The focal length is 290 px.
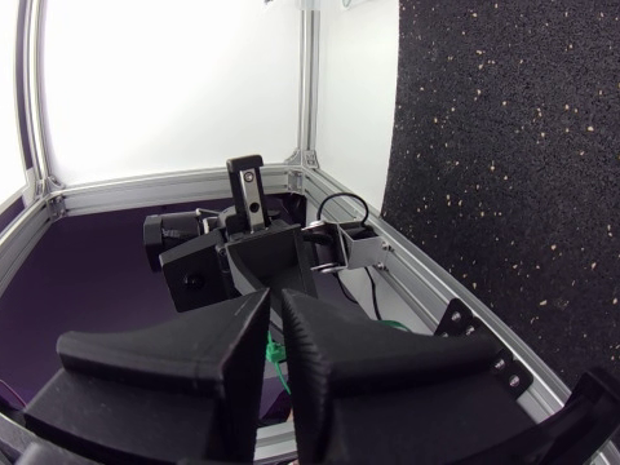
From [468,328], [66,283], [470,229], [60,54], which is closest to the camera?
[468,328]

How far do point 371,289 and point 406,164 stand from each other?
28.4cm

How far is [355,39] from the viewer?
0.503 metres

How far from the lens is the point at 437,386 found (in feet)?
0.135

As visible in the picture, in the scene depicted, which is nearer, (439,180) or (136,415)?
(136,415)

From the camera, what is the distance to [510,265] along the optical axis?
0.280 m

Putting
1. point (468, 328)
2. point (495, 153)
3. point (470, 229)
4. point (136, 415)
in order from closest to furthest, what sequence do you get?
point (136, 415)
point (495, 153)
point (468, 328)
point (470, 229)

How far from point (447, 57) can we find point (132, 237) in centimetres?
265.8

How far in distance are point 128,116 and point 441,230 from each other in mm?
730

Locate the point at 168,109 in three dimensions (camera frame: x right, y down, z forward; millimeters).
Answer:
(-351, -310, 629)

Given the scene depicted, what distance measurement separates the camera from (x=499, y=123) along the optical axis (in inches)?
10.40

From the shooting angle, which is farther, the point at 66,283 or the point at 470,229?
the point at 66,283

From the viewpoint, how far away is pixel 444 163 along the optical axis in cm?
36.0

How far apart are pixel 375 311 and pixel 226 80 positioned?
0.652m

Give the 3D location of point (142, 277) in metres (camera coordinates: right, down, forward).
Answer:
(-1.159, 0.327, 1.802)

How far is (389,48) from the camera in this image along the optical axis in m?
0.418

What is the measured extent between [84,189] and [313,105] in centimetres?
65.1

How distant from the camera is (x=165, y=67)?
1.891 ft

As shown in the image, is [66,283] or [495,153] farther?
[66,283]

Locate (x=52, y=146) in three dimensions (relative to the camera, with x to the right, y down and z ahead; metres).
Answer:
(-0.677, -0.222, 0.529)

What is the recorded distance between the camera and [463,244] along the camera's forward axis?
350 millimetres

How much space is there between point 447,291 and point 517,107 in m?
0.241

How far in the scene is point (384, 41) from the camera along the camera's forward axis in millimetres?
424
